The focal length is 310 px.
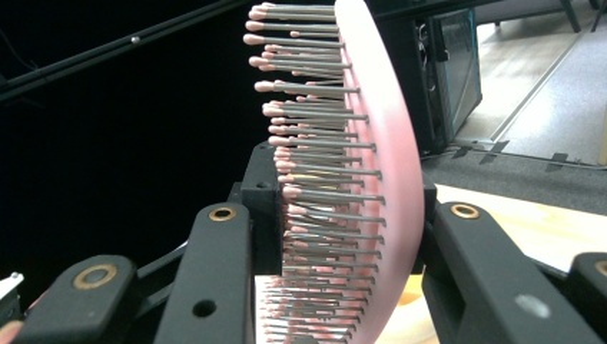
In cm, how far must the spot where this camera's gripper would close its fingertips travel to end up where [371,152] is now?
3.8

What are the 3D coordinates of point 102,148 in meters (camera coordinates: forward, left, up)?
(1.053, 0.684, 0.079)

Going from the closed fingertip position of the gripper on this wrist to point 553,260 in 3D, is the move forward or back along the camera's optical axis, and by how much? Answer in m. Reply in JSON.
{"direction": "forward", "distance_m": 0.214}

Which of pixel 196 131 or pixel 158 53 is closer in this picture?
pixel 158 53

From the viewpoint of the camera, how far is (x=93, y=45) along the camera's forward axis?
0.945 m

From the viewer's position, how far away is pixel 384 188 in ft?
0.244

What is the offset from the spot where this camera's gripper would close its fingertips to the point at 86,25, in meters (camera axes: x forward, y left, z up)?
(0.814, 0.659, 0.446)

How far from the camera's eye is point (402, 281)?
3.20 inches

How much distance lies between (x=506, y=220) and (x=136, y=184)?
1148 millimetres

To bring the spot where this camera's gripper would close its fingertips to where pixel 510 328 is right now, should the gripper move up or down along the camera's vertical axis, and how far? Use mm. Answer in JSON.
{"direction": "down", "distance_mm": 17}

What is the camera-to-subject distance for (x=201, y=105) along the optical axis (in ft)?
3.937

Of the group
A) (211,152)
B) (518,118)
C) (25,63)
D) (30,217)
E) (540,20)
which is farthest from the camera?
(540,20)

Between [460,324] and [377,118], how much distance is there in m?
0.047

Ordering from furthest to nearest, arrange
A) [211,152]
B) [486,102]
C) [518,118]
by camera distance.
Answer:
1. [486,102]
2. [518,118]
3. [211,152]

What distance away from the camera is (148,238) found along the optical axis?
1.209m

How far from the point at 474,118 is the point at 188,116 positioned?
1.672 m

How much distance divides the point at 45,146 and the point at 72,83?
21.6cm

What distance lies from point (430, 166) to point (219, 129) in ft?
3.663

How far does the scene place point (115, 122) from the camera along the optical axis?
1.053 m

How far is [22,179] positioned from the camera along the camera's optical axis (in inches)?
37.57

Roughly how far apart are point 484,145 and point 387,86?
6.077 feet

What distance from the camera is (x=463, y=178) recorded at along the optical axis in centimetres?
151.1

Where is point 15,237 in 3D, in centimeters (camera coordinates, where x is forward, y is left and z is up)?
(97.0, 90.4, -20.5)

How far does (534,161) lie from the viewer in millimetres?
1431

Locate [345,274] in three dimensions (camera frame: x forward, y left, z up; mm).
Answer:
(89, -12, -29)

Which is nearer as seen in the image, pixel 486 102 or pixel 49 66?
pixel 49 66
